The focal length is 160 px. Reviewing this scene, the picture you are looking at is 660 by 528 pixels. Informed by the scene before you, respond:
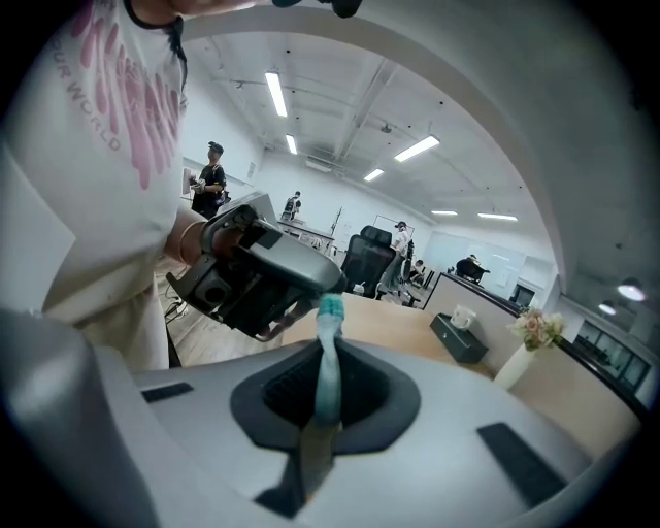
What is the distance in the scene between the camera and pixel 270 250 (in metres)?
0.113

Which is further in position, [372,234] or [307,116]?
[307,116]

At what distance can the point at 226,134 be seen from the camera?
9.464 feet

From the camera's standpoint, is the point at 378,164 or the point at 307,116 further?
the point at 378,164

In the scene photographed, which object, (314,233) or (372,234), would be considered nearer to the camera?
(372,234)

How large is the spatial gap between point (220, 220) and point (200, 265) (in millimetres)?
48

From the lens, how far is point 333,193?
17.695 feet

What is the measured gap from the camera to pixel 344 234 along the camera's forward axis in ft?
18.503

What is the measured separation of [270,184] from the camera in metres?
5.221

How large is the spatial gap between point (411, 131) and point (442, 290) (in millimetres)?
3512

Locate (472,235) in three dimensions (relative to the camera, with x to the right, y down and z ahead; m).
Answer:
(4.576, -0.752, 3.864)

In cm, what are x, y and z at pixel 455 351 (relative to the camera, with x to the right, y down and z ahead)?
(47.3, 34.6, 43.4)

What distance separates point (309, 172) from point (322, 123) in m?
2.175

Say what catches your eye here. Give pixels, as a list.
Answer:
- pouch [330,310]

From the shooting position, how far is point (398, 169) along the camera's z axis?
13.682ft

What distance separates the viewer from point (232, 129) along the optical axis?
9.785ft

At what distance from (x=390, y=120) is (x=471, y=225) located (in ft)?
13.686

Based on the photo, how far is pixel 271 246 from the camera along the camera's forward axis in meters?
0.115
